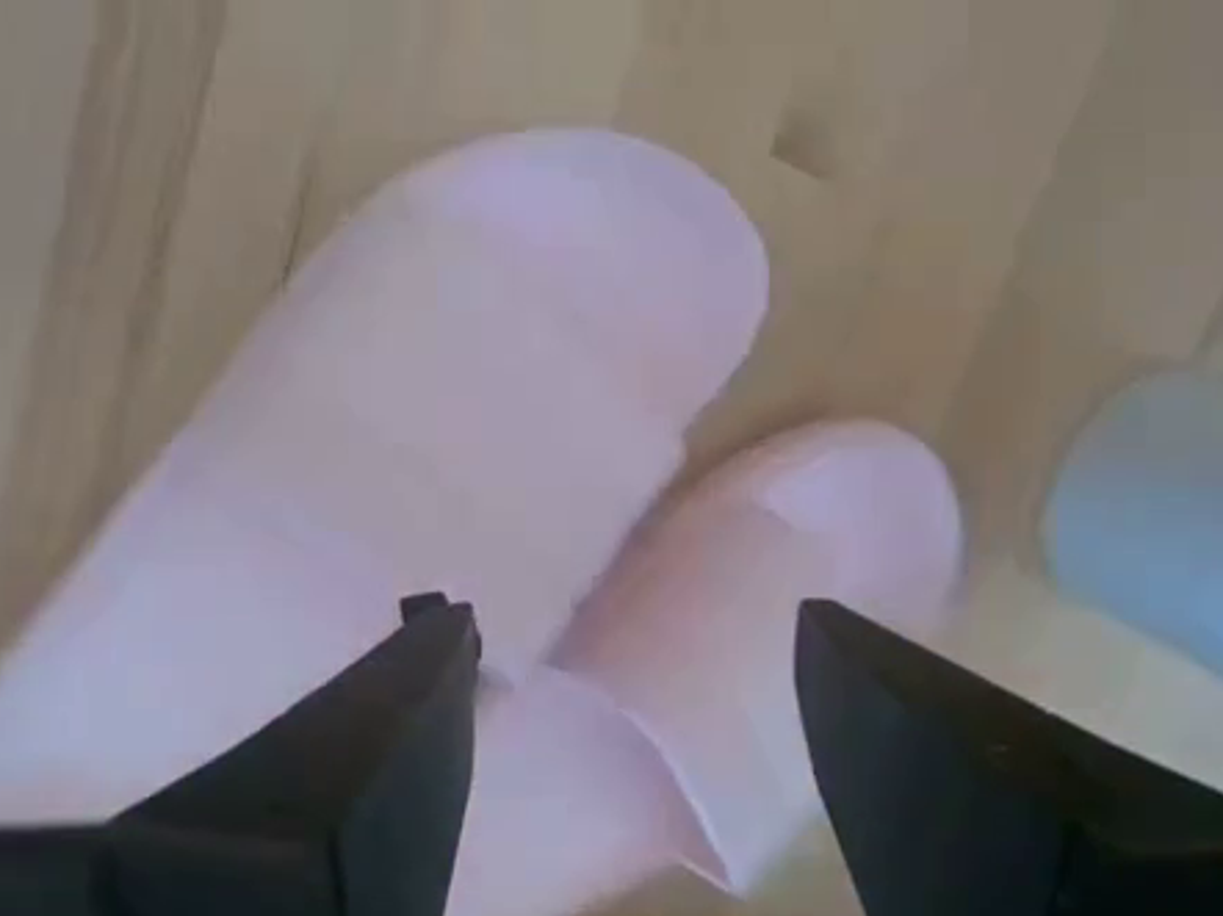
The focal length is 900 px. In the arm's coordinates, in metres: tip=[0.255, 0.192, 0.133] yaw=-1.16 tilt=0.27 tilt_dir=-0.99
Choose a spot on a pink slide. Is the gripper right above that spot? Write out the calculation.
Pink slide: pixel (424, 446)
Going straight down, the gripper lands at: (466, 404)
Offset right in the picture ≈ -0.012 m
Offset up in the picture ≈ -0.011 m
Picture right, in the arm's axes = (cos(yaw), sin(yaw)) = (cos(-1.16), sin(-1.16)) = (0.399, -0.917)
Picture up, in the arm's axes = (-sin(yaw), cos(yaw)) = (0.917, 0.399)
Move = offset right · picture right + offset up · picture up = -0.012 · (0.399, -0.917) + (-0.011) · (0.917, 0.399) = (-0.015, 0.007) m
New position = tip + move = (0.255, 0.192) + (-0.015, 0.007) = (0.240, 0.199) m
Distance to move = √((-0.015)² + 0.007²) = 0.017 m
Lined up (within 0.02 m)? 0.017 < 0.02, so yes
